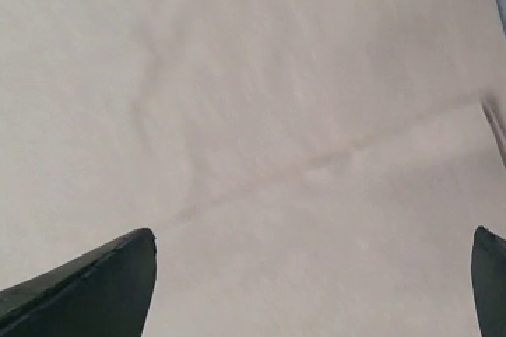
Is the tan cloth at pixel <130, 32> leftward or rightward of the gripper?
left
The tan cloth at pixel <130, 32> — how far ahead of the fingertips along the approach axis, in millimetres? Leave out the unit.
148
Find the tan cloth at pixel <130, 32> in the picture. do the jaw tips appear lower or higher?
lower
